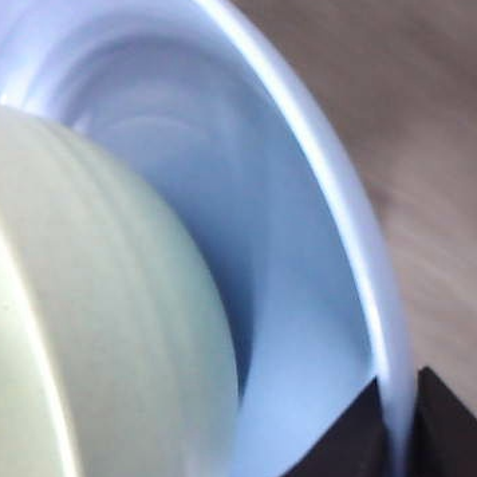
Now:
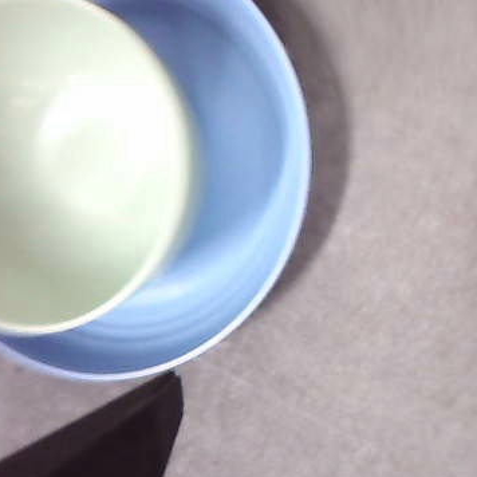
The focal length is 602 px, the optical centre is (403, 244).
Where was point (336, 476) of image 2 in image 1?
out of view
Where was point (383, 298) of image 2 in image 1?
hidden
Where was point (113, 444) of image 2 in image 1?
on the gripper
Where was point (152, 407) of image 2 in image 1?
on the gripper
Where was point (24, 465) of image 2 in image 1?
on the gripper
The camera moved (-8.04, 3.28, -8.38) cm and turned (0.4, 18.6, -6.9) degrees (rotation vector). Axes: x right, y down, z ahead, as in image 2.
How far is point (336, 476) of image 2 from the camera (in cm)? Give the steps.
In image 1: out of view, so can't triangulate
Estimated depth ≈ 28.8 cm
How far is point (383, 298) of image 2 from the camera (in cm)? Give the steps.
In image 1: hidden, so can't triangulate
Estimated depth ≈ 28.3 cm
